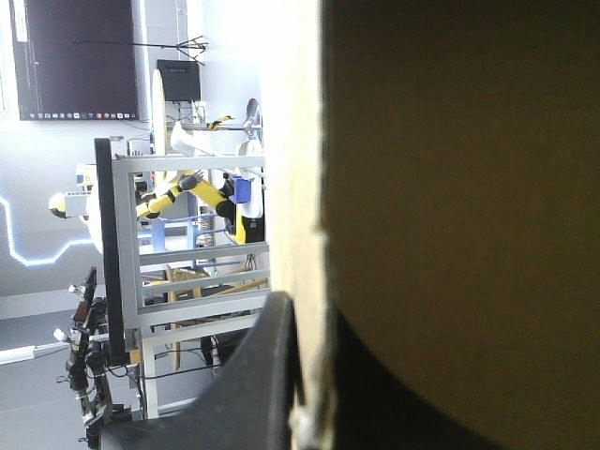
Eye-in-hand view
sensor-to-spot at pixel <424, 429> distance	6 centimeters
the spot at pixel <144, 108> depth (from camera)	466 centimeters
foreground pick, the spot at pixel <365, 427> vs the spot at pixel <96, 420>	The spot at pixel <365, 427>
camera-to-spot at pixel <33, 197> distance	428 centimeters
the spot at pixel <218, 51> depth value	419 centimeters
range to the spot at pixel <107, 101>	450 centimeters
